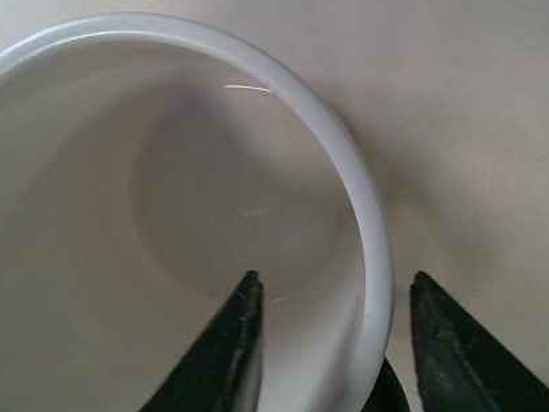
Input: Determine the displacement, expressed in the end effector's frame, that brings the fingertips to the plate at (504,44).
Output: Right by 5.8 cm, up by 2.1 cm, forward by 8.6 cm
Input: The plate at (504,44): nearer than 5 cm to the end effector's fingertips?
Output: No
